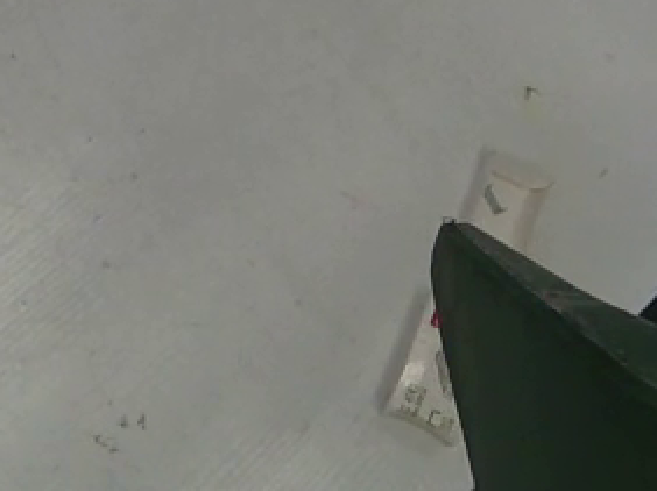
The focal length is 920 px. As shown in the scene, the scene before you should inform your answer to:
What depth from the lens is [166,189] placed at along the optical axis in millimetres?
390

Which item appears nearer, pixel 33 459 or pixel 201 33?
pixel 33 459

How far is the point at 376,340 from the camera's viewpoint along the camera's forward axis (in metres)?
0.407

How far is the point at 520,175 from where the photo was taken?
0.431m

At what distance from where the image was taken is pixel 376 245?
1.348 feet

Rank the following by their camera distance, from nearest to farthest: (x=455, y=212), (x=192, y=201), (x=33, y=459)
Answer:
1. (x=33, y=459)
2. (x=192, y=201)
3. (x=455, y=212)

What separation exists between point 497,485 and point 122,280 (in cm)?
28.0

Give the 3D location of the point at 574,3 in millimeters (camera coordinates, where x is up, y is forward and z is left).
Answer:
(117, 448, -118)

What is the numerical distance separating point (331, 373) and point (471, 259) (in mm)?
273

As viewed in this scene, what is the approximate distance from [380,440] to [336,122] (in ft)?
0.453

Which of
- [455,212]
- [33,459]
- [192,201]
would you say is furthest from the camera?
[455,212]

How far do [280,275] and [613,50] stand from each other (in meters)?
0.197

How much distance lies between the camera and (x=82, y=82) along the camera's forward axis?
38.5 centimetres

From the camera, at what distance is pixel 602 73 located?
0.448 m

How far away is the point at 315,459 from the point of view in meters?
0.395

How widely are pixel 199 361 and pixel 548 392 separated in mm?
295

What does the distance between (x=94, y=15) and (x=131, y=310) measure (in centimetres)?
13.1

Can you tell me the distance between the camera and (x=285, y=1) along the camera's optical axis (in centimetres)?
41.2

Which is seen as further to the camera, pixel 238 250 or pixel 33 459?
pixel 238 250

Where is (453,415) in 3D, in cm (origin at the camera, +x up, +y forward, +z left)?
(-6.8, 39.3, -4.9)

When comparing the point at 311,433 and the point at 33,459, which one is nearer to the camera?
the point at 33,459

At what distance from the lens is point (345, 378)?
40.2cm

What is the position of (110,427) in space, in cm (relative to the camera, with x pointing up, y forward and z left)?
(-7.3, 37.5, 8.9)
